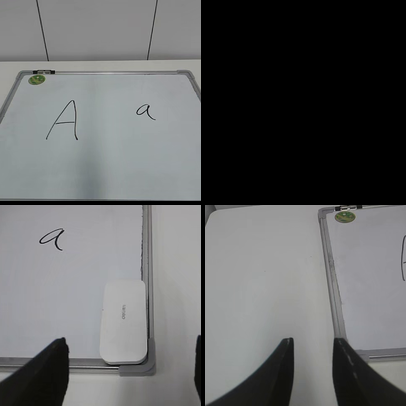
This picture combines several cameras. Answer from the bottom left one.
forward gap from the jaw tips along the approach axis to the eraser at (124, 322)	201 mm
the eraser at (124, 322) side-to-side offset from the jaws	left: 6 mm
